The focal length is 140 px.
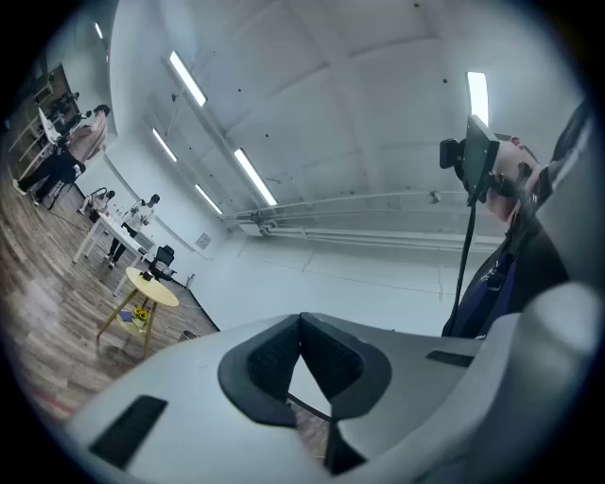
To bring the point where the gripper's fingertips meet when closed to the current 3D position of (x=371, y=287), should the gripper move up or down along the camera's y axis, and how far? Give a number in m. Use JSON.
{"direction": "down", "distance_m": 0.900}

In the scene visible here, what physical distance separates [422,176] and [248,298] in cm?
506.4

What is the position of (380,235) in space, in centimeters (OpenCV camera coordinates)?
(139.6, -5.0, 245.2)

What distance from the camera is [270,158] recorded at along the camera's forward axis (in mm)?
3299

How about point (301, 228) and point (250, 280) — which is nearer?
point (301, 228)

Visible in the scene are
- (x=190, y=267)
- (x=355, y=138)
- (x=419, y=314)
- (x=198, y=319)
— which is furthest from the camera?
(x=190, y=267)

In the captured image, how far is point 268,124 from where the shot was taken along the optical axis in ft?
8.47

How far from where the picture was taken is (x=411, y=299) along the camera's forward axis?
2.05 meters

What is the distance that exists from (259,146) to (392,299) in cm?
445.1

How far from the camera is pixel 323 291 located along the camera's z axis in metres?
2.88

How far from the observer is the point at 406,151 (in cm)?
209.6

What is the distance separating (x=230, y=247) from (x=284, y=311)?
4.16 metres

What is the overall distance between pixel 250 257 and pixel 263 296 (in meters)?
1.69

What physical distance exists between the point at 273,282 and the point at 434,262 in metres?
3.69

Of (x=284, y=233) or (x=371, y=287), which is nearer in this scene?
(x=371, y=287)

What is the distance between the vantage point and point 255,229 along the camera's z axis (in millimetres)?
4659

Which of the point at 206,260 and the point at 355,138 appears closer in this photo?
the point at 355,138

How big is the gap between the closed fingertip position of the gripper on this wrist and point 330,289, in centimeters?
297.1

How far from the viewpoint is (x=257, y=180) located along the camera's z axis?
2683 millimetres

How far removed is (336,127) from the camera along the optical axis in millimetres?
2264

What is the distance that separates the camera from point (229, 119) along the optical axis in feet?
8.70

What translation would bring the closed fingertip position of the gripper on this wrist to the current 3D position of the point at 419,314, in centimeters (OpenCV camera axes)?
(191.1, 122.5, 173.3)

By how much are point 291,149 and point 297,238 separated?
96.16 inches

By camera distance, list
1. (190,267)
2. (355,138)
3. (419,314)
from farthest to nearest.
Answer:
(190,267) > (355,138) > (419,314)

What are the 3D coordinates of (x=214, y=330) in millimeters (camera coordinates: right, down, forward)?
(-2466, 2497, 3072)

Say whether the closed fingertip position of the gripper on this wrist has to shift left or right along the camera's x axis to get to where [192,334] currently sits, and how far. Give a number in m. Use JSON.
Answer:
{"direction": "left", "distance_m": 1.718}

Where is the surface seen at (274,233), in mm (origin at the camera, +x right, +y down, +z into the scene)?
(-889, -162, 4077)
